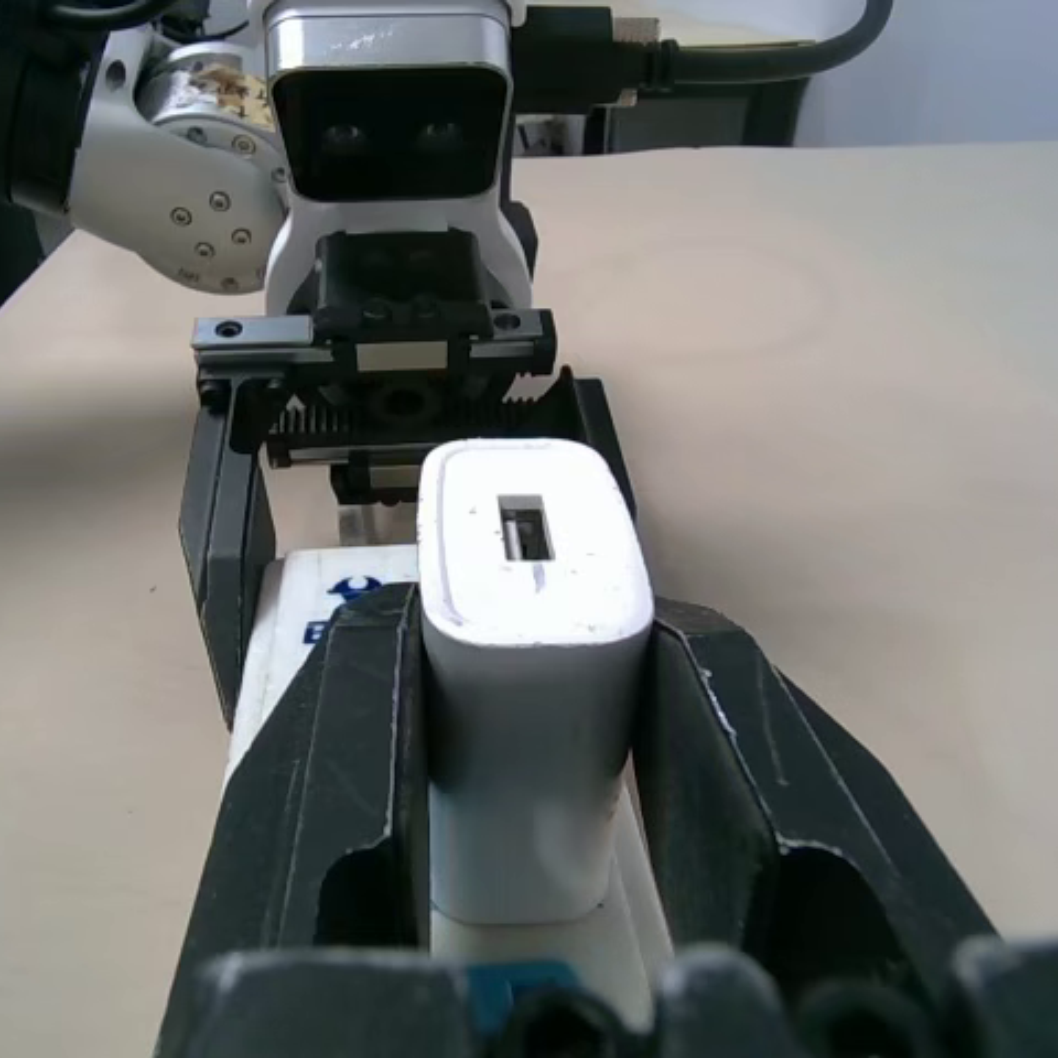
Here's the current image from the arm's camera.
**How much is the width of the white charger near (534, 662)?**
2 centimeters

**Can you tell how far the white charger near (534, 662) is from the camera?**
8 centimeters

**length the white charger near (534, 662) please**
6 centimeters

